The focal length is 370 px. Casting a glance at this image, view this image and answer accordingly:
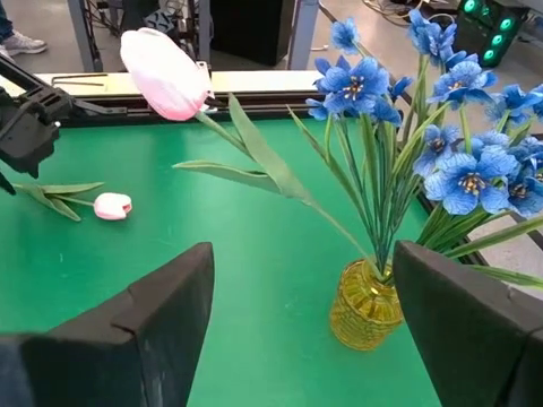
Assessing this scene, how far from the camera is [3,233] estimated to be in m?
0.435

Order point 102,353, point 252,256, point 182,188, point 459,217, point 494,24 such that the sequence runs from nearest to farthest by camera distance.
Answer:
1. point 102,353
2. point 459,217
3. point 252,256
4. point 182,188
5. point 494,24

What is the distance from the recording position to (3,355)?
1.35 inches

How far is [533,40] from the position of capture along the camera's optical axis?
286.4 cm

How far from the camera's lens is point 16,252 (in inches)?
16.47

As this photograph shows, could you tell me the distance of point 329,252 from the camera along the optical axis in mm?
469

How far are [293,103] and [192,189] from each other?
28.5 cm

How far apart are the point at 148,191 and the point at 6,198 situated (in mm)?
181

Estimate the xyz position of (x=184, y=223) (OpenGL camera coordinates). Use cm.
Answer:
(-11.3, -2.6, -47.7)

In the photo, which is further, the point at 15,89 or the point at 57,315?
the point at 15,89

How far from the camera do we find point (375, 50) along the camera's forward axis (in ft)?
9.692

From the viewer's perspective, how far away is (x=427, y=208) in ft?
1.762

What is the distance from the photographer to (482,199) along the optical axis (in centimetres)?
20.5

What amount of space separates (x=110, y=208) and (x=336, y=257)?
287 mm

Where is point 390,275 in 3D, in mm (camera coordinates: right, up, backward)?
(104, -63, -323)

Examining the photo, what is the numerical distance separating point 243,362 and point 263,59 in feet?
7.840

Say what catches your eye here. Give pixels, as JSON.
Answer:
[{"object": "yellow glass vase", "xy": [369, 305]}]

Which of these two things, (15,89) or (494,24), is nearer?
(15,89)
